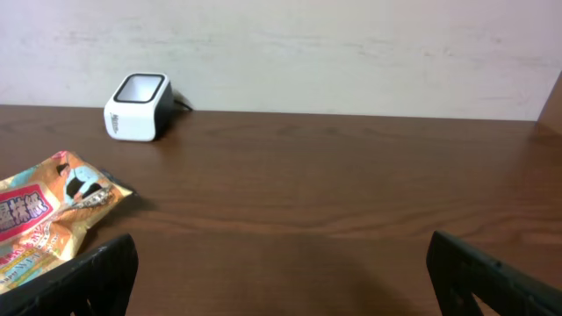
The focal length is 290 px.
what depth is pixel (x=170, y=91) at
Use m. The camera is 0.539 metres from pixel (x=170, y=91).
Which has the larger distance to the camera, pixel (x=454, y=244) or pixel (x=317, y=147)? My answer is pixel (x=317, y=147).
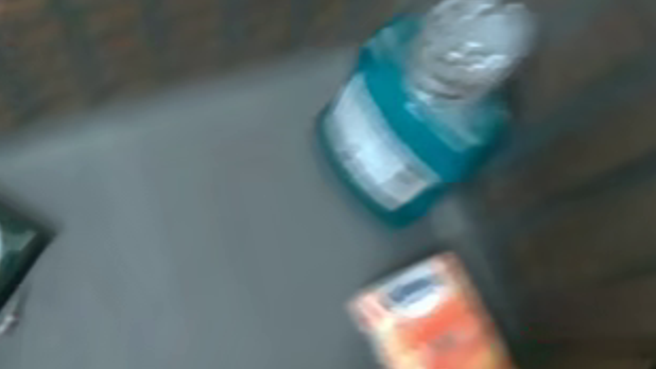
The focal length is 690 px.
what depth is pixel (x=400, y=162) at
Use m. The camera is 0.308 metres from pixel (x=400, y=162).
Which has the larger distance to the camera, pixel (x=359, y=66) or pixel (x=56, y=240)? My answer is pixel (x=56, y=240).
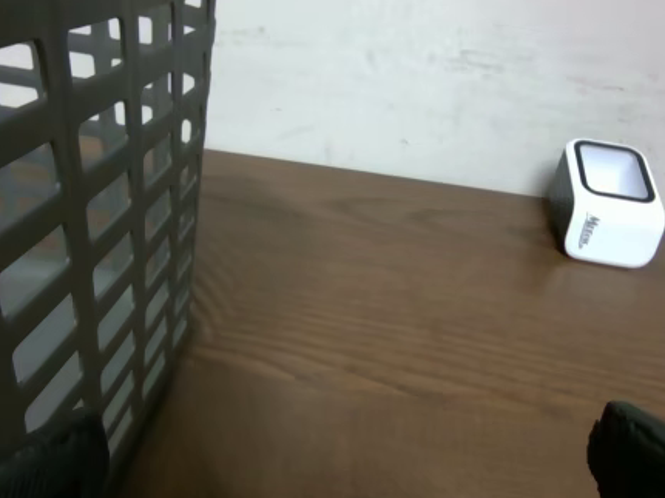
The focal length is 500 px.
what depth is pixel (x=338, y=361) at
Use m. The camera is 0.337 metres from pixel (x=338, y=361).
Which has the larger distance to the camera, pixel (x=465, y=406) or pixel (x=355, y=190)? My answer is pixel (x=355, y=190).
